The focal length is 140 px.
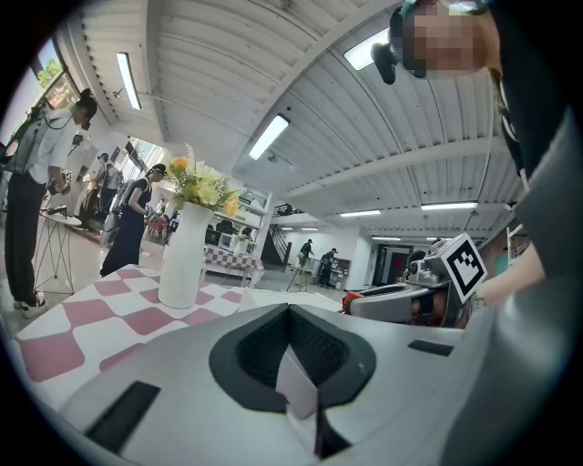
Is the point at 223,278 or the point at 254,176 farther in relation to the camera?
the point at 254,176

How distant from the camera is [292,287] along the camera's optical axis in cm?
360.7

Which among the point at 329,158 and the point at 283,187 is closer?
the point at 329,158

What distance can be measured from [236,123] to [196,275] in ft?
9.32

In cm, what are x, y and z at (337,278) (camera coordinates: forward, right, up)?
(538.7, 188.3, -191.5)

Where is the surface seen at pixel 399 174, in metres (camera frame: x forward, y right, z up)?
(2.215, 2.138, 1.152)

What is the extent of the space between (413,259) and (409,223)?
15.425 feet

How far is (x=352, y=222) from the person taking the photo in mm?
5247

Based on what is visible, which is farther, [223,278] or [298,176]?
[298,176]

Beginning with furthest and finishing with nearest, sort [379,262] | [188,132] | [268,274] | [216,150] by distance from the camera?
1. [379,262]
2. [268,274]
3. [216,150]
4. [188,132]

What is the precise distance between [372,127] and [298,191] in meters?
2.68

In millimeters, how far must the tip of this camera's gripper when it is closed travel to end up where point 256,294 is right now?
237

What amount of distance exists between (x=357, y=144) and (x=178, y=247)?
103.95 inches

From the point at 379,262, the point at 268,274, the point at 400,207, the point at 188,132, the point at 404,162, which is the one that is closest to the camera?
the point at 404,162

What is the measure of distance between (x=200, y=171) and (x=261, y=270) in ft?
6.49

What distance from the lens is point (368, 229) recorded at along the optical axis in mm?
5461

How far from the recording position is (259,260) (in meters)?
2.06

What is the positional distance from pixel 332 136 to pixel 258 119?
4.002 ft

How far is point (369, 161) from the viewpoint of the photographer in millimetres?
2233

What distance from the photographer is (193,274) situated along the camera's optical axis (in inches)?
10.52

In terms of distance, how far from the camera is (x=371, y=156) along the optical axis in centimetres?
209.4

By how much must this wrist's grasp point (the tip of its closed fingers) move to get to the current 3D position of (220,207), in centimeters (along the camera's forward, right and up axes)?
(19.8, -17.9, 11.1)

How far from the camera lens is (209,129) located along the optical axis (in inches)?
86.42

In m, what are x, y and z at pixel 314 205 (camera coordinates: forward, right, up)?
(4.980, 0.838, 0.989)

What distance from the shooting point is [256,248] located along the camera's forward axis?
3.87 m

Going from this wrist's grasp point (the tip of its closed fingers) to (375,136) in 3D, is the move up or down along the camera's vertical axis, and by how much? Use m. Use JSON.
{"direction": "up", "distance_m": 1.525}

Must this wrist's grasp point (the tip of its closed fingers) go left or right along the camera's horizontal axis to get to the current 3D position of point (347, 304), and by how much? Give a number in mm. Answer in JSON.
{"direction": "right", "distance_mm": 67}
